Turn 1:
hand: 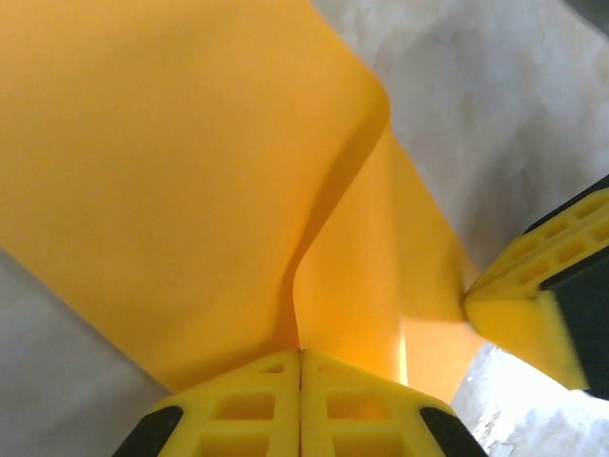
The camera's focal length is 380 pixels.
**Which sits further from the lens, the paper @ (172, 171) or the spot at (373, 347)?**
the spot at (373, 347)

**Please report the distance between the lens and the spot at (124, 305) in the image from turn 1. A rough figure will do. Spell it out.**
eighty-two millimetres

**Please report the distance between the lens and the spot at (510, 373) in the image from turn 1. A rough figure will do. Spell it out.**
one hundred fifty-three millimetres

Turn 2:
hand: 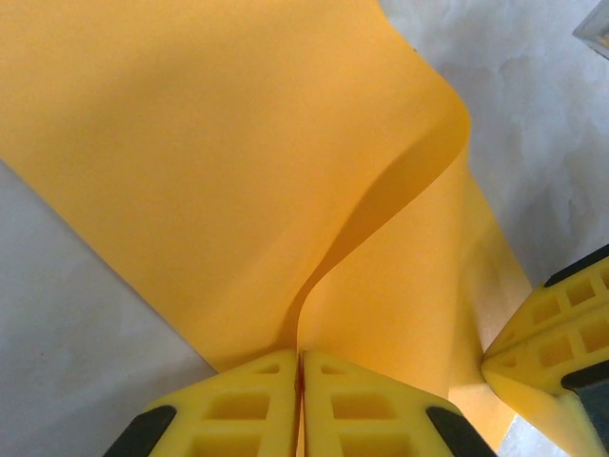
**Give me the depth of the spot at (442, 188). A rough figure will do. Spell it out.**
one hundred twenty millimetres

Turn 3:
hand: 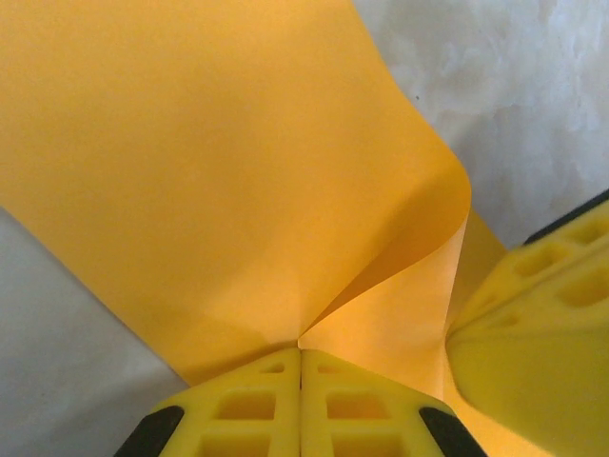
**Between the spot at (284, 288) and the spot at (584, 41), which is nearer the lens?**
the spot at (284, 288)

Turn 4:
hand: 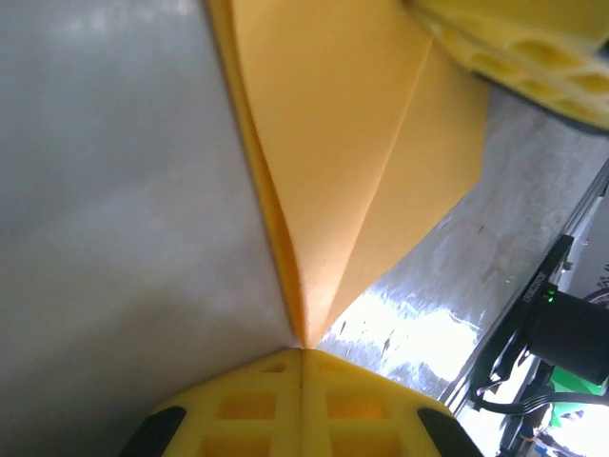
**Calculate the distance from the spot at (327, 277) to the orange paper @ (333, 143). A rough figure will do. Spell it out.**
thirty-two millimetres

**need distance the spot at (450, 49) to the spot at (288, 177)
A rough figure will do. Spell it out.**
fifty-two millimetres

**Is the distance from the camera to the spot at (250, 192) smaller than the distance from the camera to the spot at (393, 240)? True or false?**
true

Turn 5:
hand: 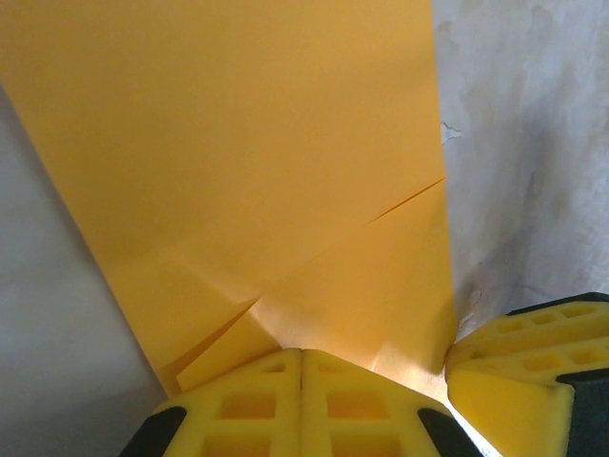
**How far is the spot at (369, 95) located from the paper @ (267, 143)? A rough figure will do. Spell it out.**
thirty-two millimetres

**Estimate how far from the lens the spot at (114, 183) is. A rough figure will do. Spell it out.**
sixty millimetres

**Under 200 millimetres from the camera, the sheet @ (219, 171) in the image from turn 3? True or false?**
true

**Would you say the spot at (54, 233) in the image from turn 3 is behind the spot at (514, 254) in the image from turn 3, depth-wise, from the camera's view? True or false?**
false

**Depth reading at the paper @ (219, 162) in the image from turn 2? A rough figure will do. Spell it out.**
eighty-seven millimetres

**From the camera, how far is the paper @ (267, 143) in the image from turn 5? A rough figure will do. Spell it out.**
seventy-six millimetres

